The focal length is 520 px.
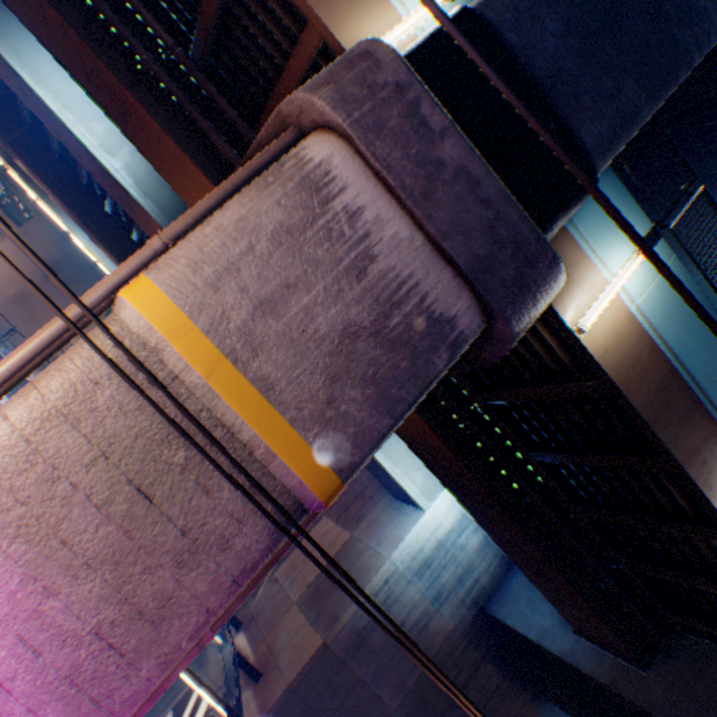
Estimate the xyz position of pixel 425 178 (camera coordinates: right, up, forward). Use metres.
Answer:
(0.80, 2.22, 6.44)

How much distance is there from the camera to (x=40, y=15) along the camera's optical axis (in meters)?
9.35

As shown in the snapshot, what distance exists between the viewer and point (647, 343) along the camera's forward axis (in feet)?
29.1

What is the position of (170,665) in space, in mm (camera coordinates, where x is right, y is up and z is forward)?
(-1891, -3057, 5184)

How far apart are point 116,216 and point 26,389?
22.3m

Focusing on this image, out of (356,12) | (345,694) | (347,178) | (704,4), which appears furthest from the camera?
(345,694)

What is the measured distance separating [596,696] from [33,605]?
49.8 feet

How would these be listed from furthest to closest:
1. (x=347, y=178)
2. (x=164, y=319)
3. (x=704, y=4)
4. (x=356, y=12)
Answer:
(x=704, y=4)
(x=356, y=12)
(x=347, y=178)
(x=164, y=319)

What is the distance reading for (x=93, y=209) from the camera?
23.7m

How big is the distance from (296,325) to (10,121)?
989 inches

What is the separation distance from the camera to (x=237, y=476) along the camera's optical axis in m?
5.46

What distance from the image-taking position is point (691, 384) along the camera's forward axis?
9171 millimetres

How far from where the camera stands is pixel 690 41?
8.73 m

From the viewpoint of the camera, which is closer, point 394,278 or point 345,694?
point 394,278

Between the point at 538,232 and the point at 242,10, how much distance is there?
19.5 feet

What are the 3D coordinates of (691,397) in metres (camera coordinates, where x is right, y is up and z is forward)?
(5.46, -0.62, 9.17)

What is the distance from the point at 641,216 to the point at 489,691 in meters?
15.6

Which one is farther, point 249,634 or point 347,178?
point 249,634

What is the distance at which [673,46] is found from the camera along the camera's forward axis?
8.56 m

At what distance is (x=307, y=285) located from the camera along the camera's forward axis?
19.2 ft

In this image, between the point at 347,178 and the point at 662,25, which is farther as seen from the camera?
the point at 662,25

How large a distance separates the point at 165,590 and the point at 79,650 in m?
0.89

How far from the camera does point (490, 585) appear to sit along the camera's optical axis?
17.8 m
